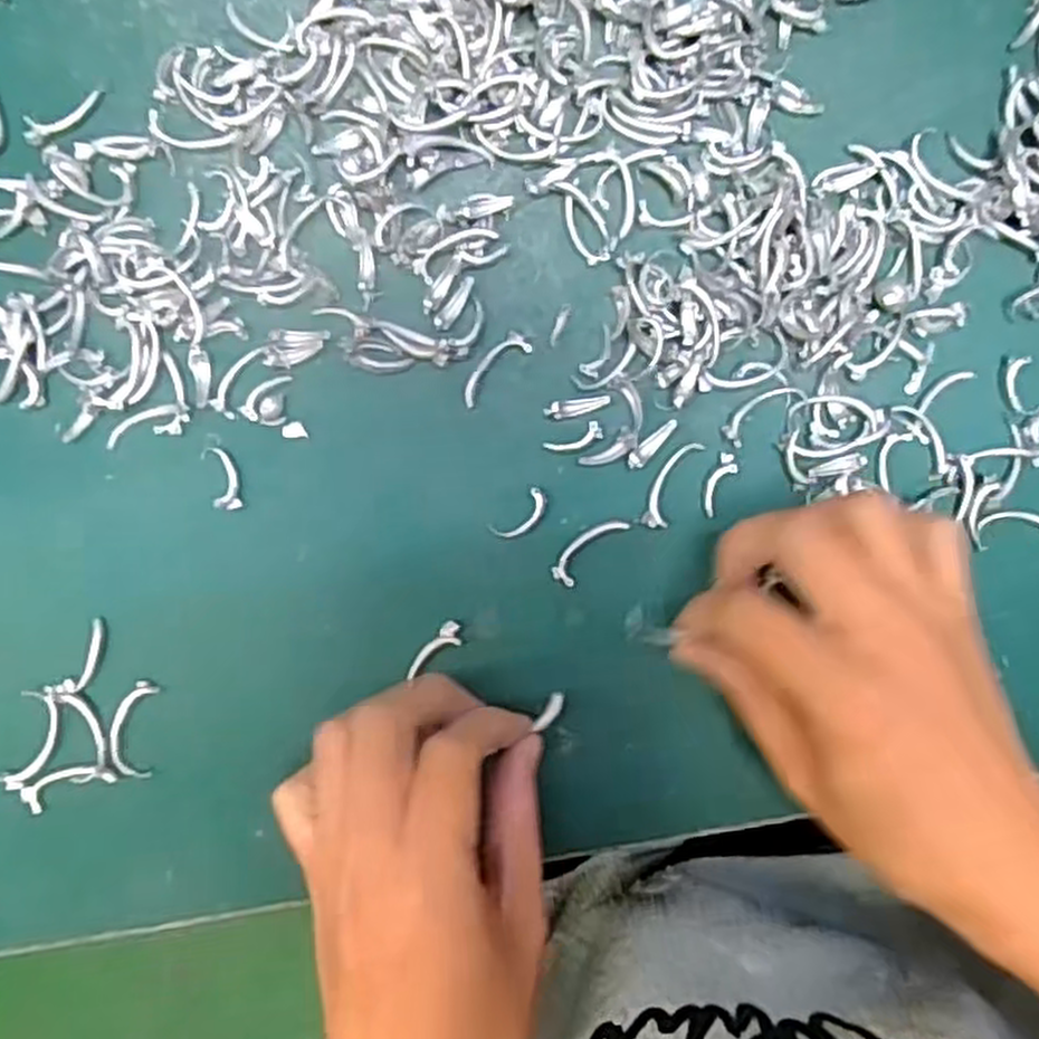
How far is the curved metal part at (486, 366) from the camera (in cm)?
29.5
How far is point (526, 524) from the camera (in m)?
0.292
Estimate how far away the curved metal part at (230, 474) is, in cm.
29.1
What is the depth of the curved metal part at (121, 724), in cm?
28.8
